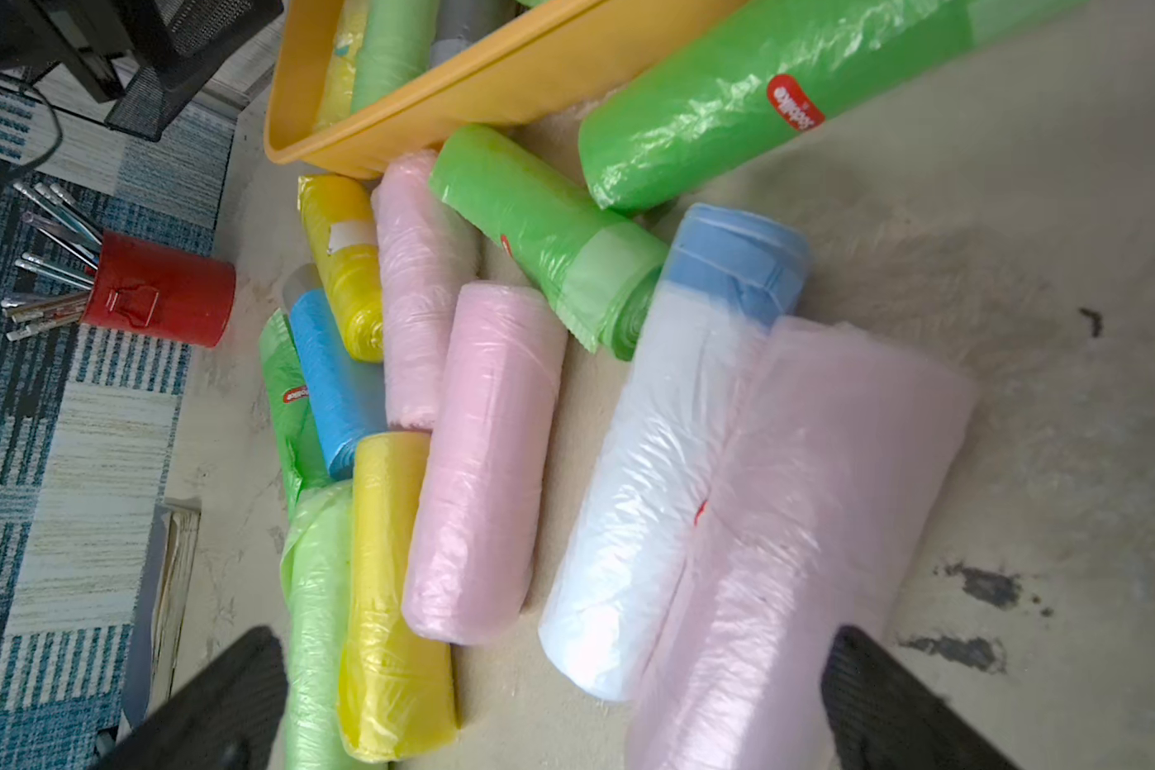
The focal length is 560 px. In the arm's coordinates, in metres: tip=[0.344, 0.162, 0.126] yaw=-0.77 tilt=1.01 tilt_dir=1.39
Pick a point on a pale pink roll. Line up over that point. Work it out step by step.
Pale pink roll: at (471, 558)
Where the gripper would land: (731, 624)
Gap right in the picture ≈ -0.110 m
Gap up in the picture ≈ 0.013 m
Picture right, in the arm's axes = (cos(yaw), sin(yaw)) = (cos(-0.77), sin(-0.77)) = (0.718, -0.696)
Picture up, in the arm's axes = (-sin(yaw), cos(yaw)) = (0.696, 0.718)
Move = gap right × picture right + gap up × picture up = -0.110 × (0.718, -0.696) + 0.013 × (0.696, 0.718) = (-0.070, 0.086) m
Goal = tip + move = (0.344, 0.162) + (-0.070, 0.086) = (0.274, 0.248) m
Length of the move = √((-0.070)² + 0.086²) = 0.111 m
Already lined up (within 0.02 m)? 0.111 ≥ 0.02, so no
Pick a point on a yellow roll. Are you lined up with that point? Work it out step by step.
Yellow roll: at (393, 698)
Where the gripper would land: (731, 624)
Gap right in the picture ≈ -0.165 m
Gap up in the picture ≈ -0.043 m
Picture right, in the arm's axes = (cos(yaw), sin(yaw)) = (cos(-0.77), sin(-0.77)) = (0.718, -0.696)
Picture up, in the arm's axes = (-sin(yaw), cos(yaw)) = (0.696, 0.718)
Move = gap right × picture right + gap up × picture up = -0.165 × (0.718, -0.696) + (-0.043) × (0.696, 0.718) = (-0.148, 0.084) m
Goal = tip + move = (0.344, 0.162) + (-0.148, 0.084) = (0.196, 0.246) m
Length of the move = √((-0.148)² + 0.084²) = 0.170 m
Lined up (within 0.02 m)? 0.170 ≥ 0.02, so no
